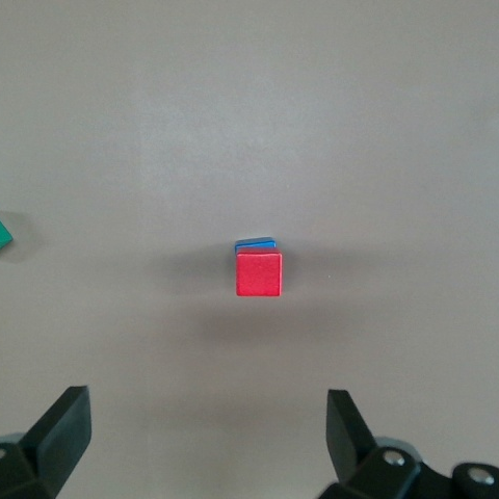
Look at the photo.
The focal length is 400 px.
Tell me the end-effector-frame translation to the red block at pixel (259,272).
3.6 centimetres right, 0.3 centimetres up and 28.1 centimetres forward

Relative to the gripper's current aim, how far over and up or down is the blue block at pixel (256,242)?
3.5 centimetres right and 3.1 centimetres up

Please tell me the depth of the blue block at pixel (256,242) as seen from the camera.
49.4 centimetres

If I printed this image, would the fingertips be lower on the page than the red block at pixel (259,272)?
yes

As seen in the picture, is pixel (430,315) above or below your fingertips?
above

